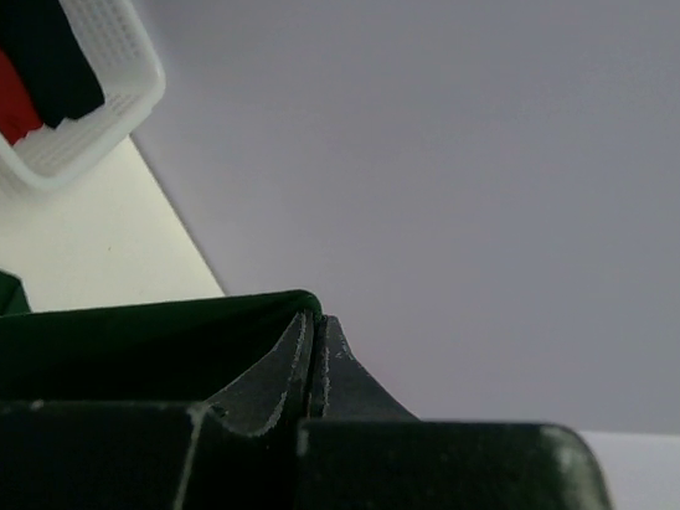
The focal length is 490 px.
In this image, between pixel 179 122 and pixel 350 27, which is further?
pixel 179 122

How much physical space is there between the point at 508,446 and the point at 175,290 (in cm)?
80.8

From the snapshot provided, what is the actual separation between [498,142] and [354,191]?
0.20m

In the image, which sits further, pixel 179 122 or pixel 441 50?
pixel 179 122

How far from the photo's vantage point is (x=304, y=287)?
847 millimetres

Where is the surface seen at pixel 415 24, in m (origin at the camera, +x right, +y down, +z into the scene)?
(0.080, -0.247, 0.522)

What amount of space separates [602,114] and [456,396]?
61.2 cm

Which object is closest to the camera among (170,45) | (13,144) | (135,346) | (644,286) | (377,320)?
(135,346)

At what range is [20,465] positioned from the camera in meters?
0.03

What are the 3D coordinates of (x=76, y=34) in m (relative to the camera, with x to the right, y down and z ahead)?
(-0.316, -0.264, 0.581)

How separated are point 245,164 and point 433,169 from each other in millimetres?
268

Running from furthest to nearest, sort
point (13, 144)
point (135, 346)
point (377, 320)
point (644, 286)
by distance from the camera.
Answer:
point (377, 320) → point (644, 286) → point (13, 144) → point (135, 346)

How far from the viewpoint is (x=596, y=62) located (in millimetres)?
499

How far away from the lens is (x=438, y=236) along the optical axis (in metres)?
0.70

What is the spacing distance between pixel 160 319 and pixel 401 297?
0.67 meters

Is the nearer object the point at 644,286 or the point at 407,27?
the point at 407,27

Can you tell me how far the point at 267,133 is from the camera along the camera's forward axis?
2.156 feet

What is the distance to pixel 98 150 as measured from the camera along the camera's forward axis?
0.53m

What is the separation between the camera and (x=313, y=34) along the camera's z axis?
1.822ft

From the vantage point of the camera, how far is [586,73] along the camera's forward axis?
50.7 cm

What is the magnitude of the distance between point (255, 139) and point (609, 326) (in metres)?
0.60

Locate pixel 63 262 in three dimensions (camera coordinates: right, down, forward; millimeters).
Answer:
(-341, 9, 596)

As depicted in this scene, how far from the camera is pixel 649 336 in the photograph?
73.1cm
